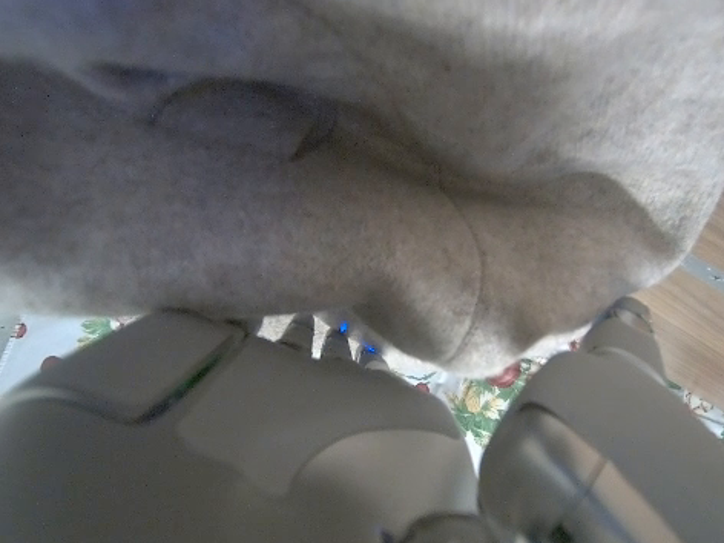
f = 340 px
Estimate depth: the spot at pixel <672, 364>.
Close to 36.5 centimetres.

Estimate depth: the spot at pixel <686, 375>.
Close to 37.2 centimetres.

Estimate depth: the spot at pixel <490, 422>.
Close to 42.8 centimetres.

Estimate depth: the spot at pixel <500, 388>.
Close to 43.4 centimetres.

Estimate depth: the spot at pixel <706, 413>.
Close to 43.2 centimetres.

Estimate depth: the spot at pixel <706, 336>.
Close to 25.9 centimetres.

